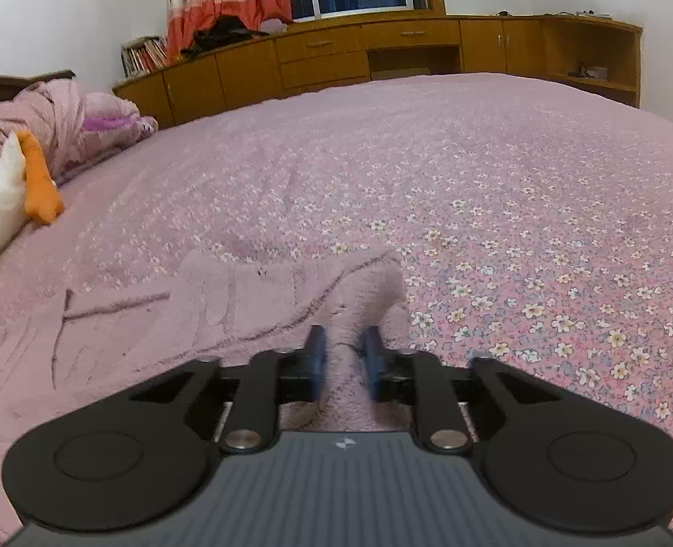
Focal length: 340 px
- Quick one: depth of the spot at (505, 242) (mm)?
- Maybe 222 millimeters.
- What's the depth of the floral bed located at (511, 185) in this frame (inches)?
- That's 11 inches.
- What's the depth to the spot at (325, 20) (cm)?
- Around 196 centimeters.
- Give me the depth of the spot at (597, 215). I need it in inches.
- Maybe 9 inches.
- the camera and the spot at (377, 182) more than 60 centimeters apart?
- no
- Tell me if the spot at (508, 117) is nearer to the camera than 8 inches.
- no
